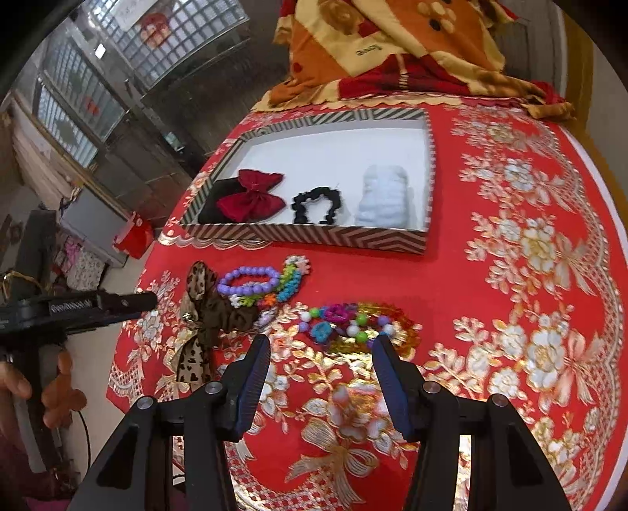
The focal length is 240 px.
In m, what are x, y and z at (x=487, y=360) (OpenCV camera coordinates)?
(0.135, 0.064, 0.148)

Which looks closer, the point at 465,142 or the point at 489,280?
the point at 489,280

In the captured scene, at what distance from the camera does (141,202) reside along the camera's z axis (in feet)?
5.51

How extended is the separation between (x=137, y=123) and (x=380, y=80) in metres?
1.14

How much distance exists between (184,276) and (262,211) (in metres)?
0.15

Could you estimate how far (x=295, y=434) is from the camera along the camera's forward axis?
0.570ft

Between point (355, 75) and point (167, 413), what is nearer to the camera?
point (167, 413)

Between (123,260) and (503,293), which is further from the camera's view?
(123,260)

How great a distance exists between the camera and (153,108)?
0.76 metres

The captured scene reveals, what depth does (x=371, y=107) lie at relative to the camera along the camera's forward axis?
35.8 cm

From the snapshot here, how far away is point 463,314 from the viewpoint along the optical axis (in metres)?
0.17

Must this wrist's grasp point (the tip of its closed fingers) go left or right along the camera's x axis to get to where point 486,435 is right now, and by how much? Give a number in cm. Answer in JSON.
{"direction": "right", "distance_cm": 5.4}

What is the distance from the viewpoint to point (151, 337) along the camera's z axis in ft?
0.93

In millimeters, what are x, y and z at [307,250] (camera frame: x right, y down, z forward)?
(-10, -30, 252)

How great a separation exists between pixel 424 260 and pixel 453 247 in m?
0.03

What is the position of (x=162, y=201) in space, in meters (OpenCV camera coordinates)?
(-1.206, -0.605, 1.545)

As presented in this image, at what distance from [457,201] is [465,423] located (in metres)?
0.23

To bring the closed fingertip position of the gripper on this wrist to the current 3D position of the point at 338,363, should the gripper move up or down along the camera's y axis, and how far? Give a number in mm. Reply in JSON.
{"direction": "down", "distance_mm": 33}

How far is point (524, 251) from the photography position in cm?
16.9

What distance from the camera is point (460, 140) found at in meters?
0.26

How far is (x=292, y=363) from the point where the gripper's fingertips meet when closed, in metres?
0.09

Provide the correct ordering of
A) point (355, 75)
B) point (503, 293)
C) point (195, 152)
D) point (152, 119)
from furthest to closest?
1. point (195, 152)
2. point (152, 119)
3. point (355, 75)
4. point (503, 293)

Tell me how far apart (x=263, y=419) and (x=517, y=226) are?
312 millimetres

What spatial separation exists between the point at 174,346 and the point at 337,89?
1.788ft

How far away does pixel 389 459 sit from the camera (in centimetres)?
14.1

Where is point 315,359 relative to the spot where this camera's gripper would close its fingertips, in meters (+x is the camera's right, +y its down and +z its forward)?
(-0.002, 0.032, 0.070)

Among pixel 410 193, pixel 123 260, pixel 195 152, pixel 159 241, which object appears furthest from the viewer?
pixel 123 260
